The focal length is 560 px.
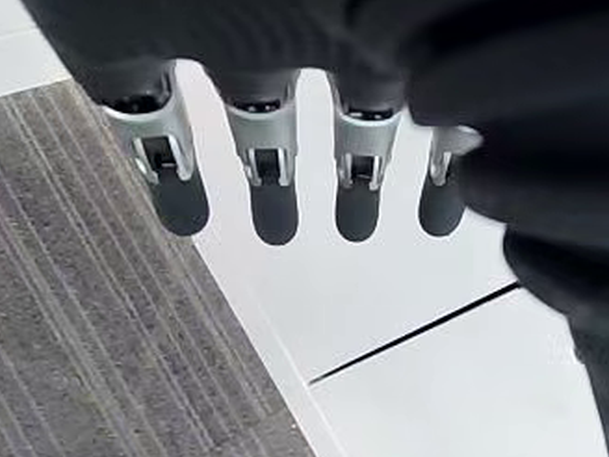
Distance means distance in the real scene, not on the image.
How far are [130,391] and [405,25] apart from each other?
0.57m

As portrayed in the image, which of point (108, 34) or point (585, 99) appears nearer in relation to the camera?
point (585, 99)

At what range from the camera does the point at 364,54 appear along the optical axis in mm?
71

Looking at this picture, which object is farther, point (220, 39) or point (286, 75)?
point (286, 75)

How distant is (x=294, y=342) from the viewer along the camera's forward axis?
1.653 ft

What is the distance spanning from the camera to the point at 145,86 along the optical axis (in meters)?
0.12

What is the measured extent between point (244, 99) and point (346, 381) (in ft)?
1.11

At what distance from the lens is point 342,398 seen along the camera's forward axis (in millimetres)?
459

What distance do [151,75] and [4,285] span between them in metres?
0.54

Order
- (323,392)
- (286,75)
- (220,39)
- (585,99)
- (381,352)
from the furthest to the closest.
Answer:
(323,392)
(381,352)
(286,75)
(220,39)
(585,99)

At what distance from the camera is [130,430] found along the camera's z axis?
0.56 meters

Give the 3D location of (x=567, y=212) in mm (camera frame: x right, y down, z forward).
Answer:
(25, -2, 51)

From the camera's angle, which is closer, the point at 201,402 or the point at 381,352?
the point at 381,352

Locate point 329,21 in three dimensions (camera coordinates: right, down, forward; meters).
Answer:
(0.003, -0.024, 0.069)

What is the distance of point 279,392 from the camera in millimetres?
602

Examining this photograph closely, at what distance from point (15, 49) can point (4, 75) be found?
31 mm

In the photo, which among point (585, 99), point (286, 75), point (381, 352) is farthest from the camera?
point (381, 352)

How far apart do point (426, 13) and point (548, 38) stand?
0.01 metres

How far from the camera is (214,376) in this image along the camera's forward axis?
59.5 centimetres

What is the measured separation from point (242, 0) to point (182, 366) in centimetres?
55.5

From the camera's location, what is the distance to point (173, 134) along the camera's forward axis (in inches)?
5.80

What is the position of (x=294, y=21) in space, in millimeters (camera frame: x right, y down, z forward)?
(-1, -26, 76)

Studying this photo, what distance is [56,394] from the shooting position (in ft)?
1.84
